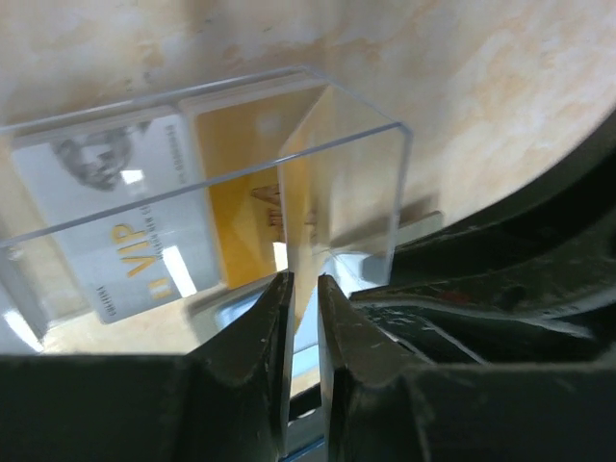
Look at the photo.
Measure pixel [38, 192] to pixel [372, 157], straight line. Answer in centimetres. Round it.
I get 15 centimetres.

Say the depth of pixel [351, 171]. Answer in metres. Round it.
Depth: 0.21 metres.

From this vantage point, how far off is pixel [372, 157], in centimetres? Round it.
The camera is 21 centimetres from pixel [372, 157].

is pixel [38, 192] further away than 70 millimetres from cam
Yep

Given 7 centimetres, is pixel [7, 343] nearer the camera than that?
Nope

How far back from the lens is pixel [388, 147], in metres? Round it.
Depth: 0.22 metres.

